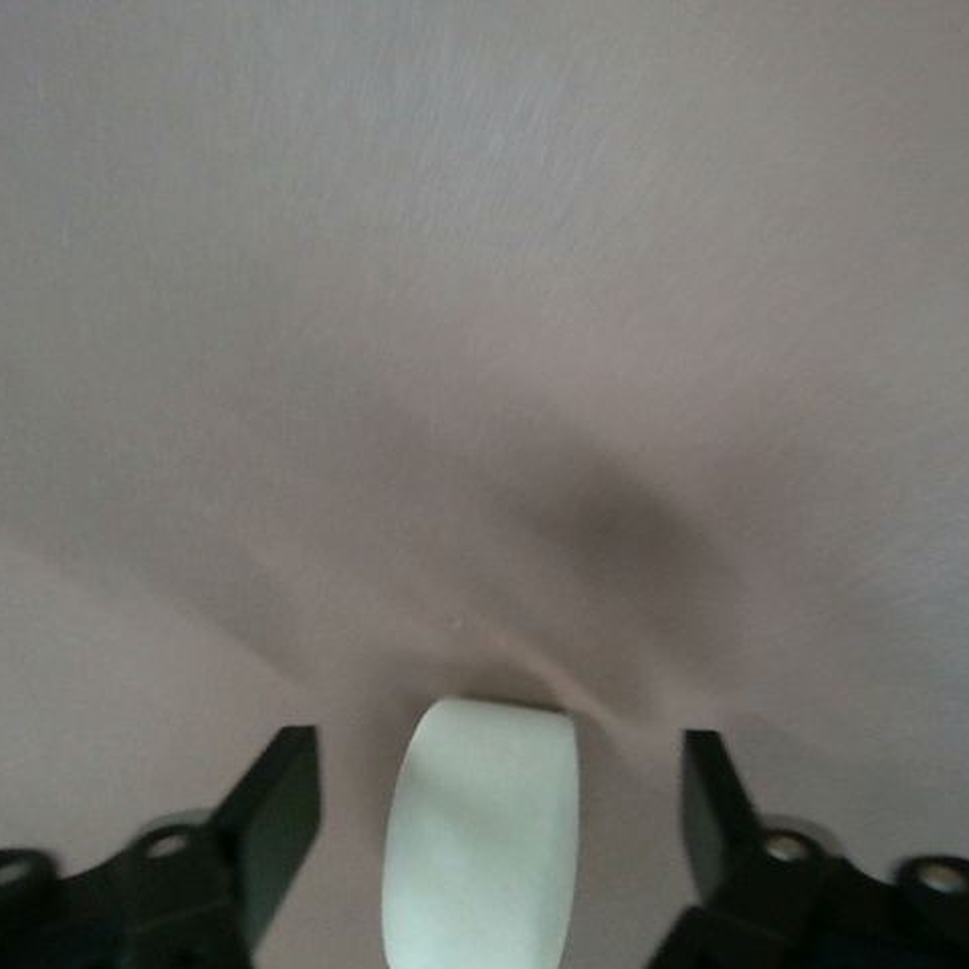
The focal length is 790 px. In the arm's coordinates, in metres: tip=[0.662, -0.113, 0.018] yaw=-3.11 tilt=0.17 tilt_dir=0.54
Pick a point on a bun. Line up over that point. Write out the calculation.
Bun: pixel (485, 834)
Going straight down, the gripper lands at: (498, 789)
Gap right in the picture ~ 0.002 m
Gap up in the picture ~ 0.002 m
Picture right, in the arm's axes = (cos(yaw), sin(yaw)) = (cos(-3.11), sin(-3.11)) = (-1.000, -0.032)
Picture up, in the arm's axes = (-sin(yaw), cos(yaw)) = (0.032, -1.000)
Move = gap right * picture right + gap up * picture up = 0.002 * (-1.000, -0.032) + 0.002 * (0.032, -1.000) = (-0.002, -0.002) m
Goal = tip + move = (0.662, -0.113) + (-0.002, -0.002) = (0.660, -0.115) m
Length of the move = sqrt((-0.002)**2 + (-0.002)**2) = 0.003 m
Already lined up (within 0.02 m)? 0.003 < 0.02, so yes
